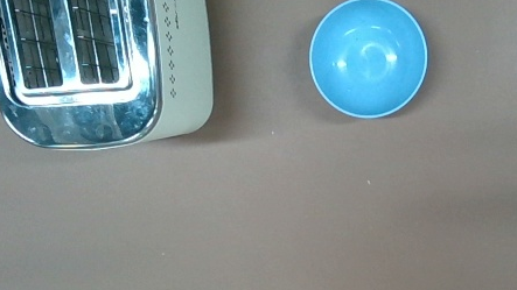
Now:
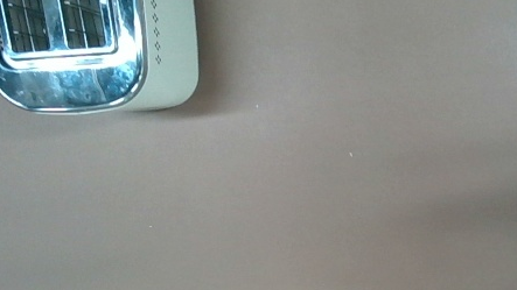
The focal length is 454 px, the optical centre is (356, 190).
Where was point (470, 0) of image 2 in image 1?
[494, 24]
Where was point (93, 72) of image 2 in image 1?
[107, 108]
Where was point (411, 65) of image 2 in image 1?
[432, 91]
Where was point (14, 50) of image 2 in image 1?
[27, 86]
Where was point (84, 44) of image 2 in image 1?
[98, 78]
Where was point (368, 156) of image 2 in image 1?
[386, 184]
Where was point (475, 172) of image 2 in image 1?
[497, 201]
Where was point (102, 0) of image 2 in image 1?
[116, 35]
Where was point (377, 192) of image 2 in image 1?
[395, 221]
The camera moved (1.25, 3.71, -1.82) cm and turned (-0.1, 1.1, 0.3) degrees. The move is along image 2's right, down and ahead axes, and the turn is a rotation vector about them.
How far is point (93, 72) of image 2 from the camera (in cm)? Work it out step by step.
Same point in image 1: (107, 108)
Lens distortion: small
Without the rotation = (107, 108) rotated by (0.1, -1.1, -0.3) degrees = (95, 108)
Disparity in y = 108 − 72 = 36 px
Pixels from centre = 108 − 190 = -82 px
Depth = (focal length × move down − pixels from centre × move ahead) ÷ disparity = (454 × 3.71 − (-82) × (-1.82)) ÷ 36 = (1684.34 − 149.24) ÷ 36 = 1535.1 ÷ 36 = 42.6 cm
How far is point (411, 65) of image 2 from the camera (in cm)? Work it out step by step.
Same point in image 1: (432, 91)
Lens distortion: small
Without the rotation = (432, 91) rotated by (0.1, -1.1, -0.3) degrees = (423, 90)
Disparity in y = 90 − 65 = 25 px
Pixels from centre = 90 − 190 = -100 px
Depth = (focal length × move down − pixels from centre × move ahead) ÷ disparity = (454 × 3.71 − (-100) × (-1.82)) ÷ 25 = (1684.34 − 182) ÷ 25 = 1502.34 ÷ 25 = 60.1 cm
